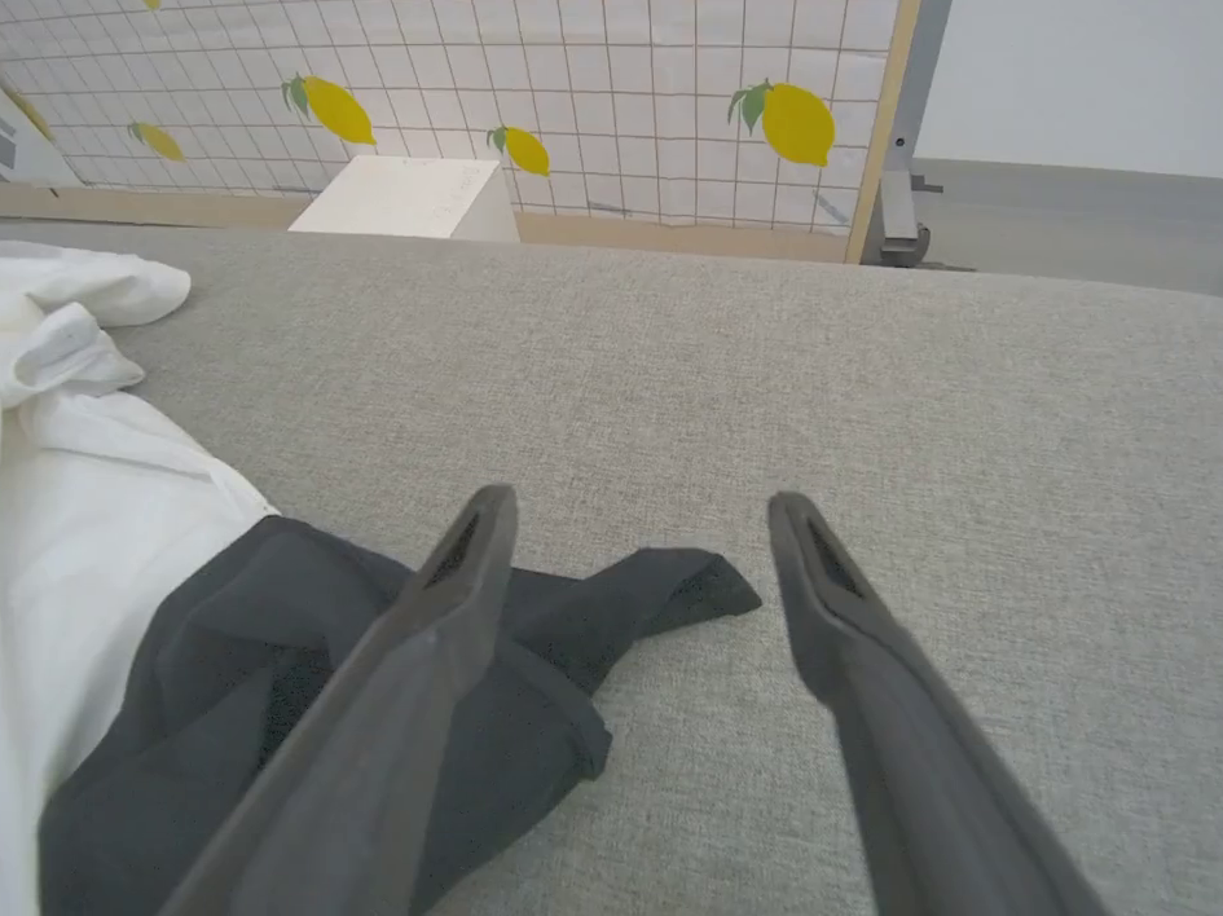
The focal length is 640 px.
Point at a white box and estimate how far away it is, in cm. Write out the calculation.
Location: (399, 198)
Endpoints: (321, 193), (509, 201)
Size in pixels = √((509 − 321)² + (201 − 193)²) = 188 px
Physical size ≈ 24.2 cm
Distance from the camera = focal length × physical size / size in pixels = 640 × 24.2 / 188 = 82.4 cm
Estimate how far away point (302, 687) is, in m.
0.172
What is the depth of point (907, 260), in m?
0.828
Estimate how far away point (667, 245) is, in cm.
86.5
